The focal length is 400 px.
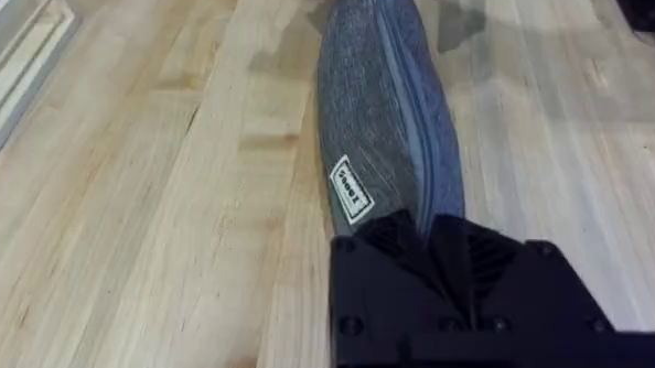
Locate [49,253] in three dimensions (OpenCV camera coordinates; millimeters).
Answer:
(-184, 46, 263)

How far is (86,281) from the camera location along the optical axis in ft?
0.825

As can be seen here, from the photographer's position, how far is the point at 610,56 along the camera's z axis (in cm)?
35.8

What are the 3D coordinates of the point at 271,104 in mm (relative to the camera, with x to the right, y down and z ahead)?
(-47, -67, 336)

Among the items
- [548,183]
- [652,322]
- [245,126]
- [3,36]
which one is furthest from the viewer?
[3,36]

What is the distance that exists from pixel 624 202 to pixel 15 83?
486mm

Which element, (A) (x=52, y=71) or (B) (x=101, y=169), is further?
(A) (x=52, y=71)

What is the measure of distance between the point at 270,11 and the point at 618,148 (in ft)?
1.084

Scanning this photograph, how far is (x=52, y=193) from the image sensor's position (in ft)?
0.953

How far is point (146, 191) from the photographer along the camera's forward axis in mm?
290

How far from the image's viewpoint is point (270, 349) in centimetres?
22.5

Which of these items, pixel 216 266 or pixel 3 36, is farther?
pixel 3 36

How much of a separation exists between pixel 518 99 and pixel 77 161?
0.353 m

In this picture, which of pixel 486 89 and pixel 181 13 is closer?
pixel 486 89

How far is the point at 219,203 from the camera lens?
282mm

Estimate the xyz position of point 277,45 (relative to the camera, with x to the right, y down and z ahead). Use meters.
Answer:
(-0.047, -0.130, 0.380)

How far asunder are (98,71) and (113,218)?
16.7cm

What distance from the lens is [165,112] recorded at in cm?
33.3

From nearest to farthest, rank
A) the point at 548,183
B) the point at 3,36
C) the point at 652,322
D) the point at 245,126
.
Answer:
the point at 652,322, the point at 548,183, the point at 245,126, the point at 3,36

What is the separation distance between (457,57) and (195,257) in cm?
27.8

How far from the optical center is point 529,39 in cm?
37.5

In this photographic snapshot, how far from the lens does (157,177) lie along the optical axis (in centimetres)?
29.6

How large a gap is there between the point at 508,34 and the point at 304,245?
28.2cm
